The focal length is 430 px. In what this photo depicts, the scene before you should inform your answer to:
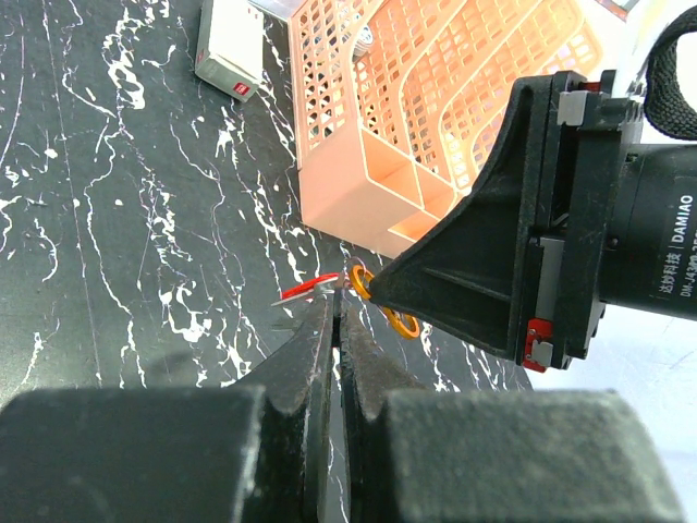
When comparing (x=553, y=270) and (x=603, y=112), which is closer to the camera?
(x=603, y=112)

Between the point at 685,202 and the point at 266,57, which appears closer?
the point at 685,202

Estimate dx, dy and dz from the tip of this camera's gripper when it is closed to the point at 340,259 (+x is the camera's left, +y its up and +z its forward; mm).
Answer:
(-2, 24, 292)

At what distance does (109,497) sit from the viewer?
29 mm

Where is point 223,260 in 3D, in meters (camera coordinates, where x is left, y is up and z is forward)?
(0.092, 0.003, 0.337)

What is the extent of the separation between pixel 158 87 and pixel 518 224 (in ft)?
1.09

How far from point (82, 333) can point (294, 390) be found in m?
0.22

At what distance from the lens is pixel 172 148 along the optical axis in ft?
1.13

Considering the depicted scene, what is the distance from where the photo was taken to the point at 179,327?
11.37 inches

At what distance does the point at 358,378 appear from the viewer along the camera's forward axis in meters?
0.08

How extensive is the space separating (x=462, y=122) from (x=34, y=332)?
22.60 inches

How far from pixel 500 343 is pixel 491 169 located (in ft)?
0.22

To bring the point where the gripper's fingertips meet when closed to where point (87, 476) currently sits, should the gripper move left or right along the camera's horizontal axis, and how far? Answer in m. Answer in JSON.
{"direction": "left", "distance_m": 0.016}

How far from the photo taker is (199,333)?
11.72 inches

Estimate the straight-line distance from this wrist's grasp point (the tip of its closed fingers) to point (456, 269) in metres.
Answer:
0.06

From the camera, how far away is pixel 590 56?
0.60m

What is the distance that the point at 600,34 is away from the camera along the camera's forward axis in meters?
0.62

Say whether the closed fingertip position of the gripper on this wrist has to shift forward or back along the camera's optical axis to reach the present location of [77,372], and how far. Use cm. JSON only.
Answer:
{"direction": "forward", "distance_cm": 8.7}

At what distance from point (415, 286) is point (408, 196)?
0.27 meters

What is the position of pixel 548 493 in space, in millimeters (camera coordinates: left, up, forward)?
(-14, -16, 29)

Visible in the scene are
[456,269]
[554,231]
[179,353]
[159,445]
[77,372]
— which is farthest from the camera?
[179,353]

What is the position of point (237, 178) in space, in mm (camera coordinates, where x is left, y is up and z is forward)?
(92, 77, 383)

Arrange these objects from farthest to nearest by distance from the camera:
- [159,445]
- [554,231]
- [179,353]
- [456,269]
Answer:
1. [179,353]
2. [456,269]
3. [554,231]
4. [159,445]

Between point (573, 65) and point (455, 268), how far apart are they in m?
0.60

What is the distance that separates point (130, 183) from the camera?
1.000ft

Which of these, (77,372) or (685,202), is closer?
(685,202)

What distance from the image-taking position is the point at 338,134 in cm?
41.2
